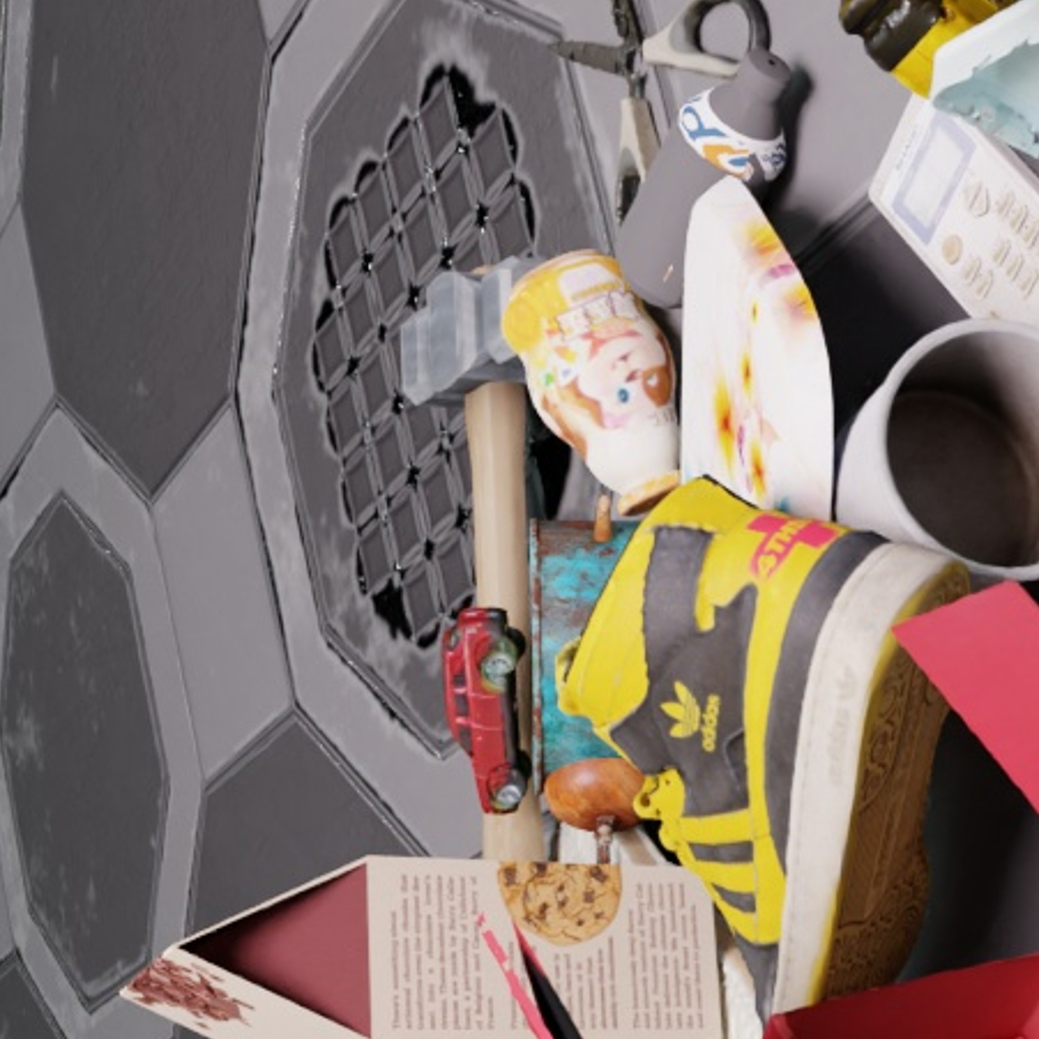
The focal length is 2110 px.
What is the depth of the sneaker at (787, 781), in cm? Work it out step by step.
Opposite edges: (766, 510), (766, 1017)
Actual size across the line of sight ~ 17.1 cm
Size in the image = 1017 - 510 = 507 px
Depth = focal length * actual size / size in the image = 2110 * 17.1 / 507 = 71.2 cm
